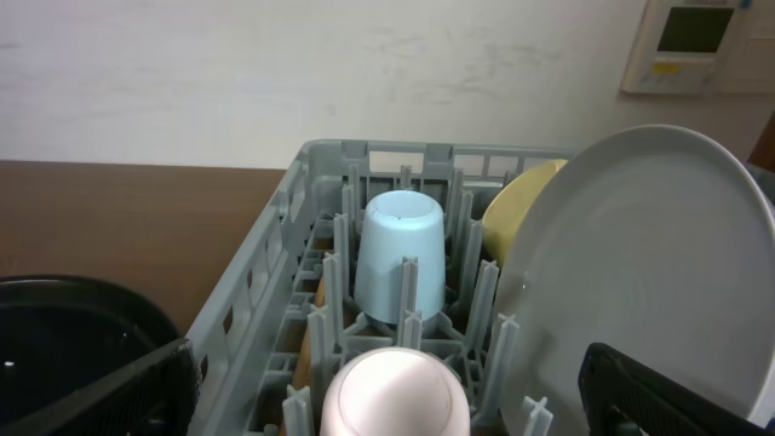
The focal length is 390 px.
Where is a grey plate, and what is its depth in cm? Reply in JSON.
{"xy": [636, 274], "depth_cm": 20.4}
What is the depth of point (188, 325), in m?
0.332
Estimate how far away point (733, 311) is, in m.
0.153
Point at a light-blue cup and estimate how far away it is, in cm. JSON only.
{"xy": [405, 216], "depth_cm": 28.4}
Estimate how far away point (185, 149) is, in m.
0.615
